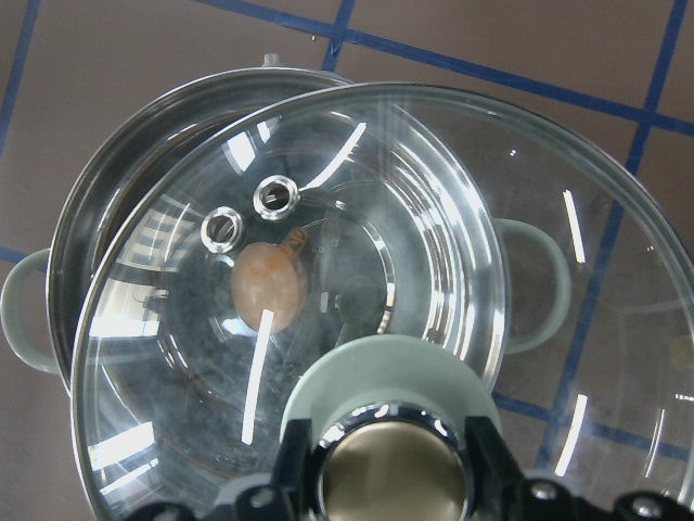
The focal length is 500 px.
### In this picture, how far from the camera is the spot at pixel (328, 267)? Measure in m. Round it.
0.28 metres.

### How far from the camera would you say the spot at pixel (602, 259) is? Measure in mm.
347 millimetres.

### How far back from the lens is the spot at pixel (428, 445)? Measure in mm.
129 millimetres.

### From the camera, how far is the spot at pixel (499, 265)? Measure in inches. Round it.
10 inches.

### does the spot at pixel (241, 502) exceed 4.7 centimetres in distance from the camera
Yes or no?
Yes.

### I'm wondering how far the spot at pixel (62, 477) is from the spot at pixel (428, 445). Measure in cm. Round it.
40 centimetres.

